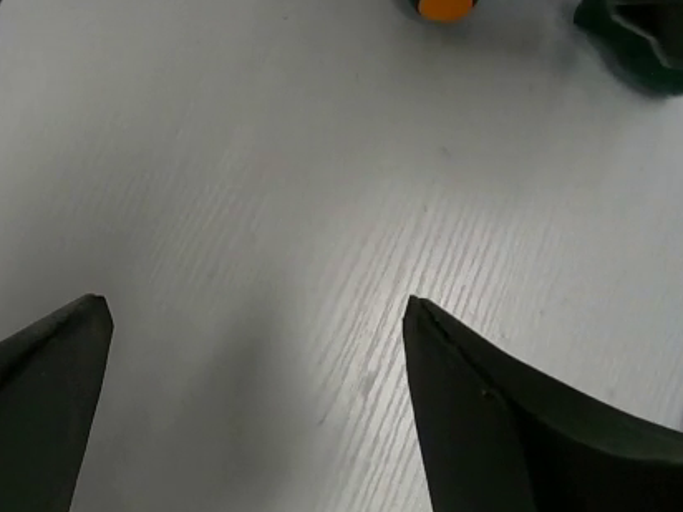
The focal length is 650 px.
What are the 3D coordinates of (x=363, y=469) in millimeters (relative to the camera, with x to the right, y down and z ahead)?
(9, 86, 264)

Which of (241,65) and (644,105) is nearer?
(241,65)

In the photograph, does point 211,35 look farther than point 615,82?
No

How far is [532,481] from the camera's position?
7.9cm

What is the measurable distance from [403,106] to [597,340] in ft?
0.42

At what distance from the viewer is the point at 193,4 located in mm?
274

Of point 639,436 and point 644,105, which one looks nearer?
point 639,436

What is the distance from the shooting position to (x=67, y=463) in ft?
0.39

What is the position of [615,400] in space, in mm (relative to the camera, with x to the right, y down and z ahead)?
(113, 60, 280)

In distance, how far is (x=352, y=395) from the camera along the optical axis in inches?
10.49

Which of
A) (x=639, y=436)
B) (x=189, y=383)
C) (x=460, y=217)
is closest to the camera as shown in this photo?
(x=639, y=436)

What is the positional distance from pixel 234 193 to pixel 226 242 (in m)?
0.02

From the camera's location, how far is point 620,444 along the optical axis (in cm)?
7.4

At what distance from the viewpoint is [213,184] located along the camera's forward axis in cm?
26.8

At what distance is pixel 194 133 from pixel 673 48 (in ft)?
0.58

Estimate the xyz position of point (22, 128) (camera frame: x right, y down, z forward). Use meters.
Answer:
(-0.134, -0.054, 0.260)

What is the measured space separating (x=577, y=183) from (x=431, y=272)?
0.07m

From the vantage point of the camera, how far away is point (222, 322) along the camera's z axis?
0.26 meters

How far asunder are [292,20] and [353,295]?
0.399 ft

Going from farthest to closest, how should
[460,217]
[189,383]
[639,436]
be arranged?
[460,217]
[189,383]
[639,436]

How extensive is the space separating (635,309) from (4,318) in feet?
0.86

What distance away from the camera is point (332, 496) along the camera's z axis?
26.1 cm

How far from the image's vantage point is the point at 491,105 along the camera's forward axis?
11.25 inches
